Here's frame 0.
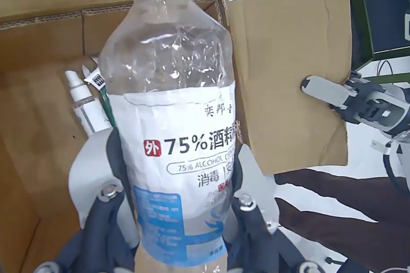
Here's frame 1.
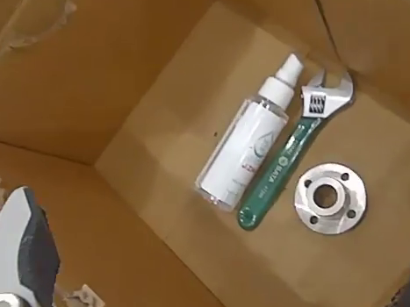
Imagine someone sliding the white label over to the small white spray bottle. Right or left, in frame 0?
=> Left
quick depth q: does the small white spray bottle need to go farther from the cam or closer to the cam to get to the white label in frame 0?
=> Closer
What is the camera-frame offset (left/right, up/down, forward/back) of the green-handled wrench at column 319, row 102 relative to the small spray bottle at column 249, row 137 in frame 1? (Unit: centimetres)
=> 5.8 centimeters to the right, 3.0 centimeters up and 0.8 centimeters forward
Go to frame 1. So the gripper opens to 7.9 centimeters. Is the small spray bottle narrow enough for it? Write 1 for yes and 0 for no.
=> 1
